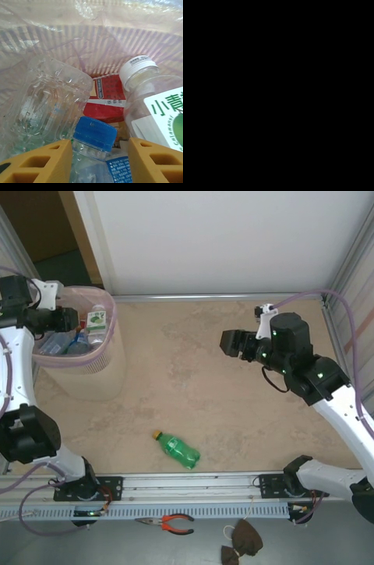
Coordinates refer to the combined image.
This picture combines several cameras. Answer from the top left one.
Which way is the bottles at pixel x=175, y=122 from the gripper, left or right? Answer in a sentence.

In this image, the bottles at pixel x=175, y=122 sits on the gripper's right.

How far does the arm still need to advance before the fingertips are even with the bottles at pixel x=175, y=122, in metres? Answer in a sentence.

Only counting the approach direction, the bottles at pixel x=175, y=122 is forward of the fingertip plane by 0.022 metres.

